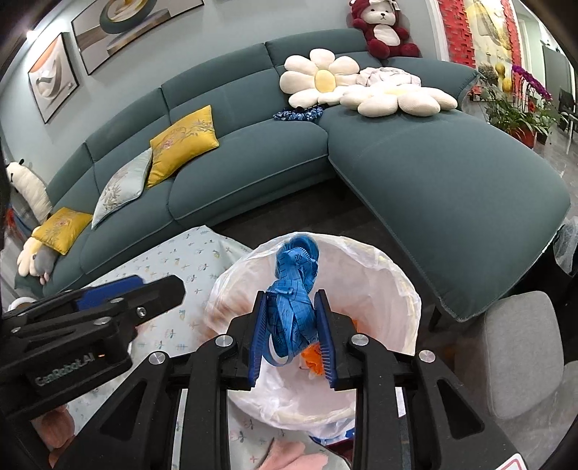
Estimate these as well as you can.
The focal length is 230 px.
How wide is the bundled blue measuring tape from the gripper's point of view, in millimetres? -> roughly 22 mm
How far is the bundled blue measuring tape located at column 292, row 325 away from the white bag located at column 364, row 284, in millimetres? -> roughly 241 mm
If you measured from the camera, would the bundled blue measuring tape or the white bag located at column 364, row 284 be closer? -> the bundled blue measuring tape
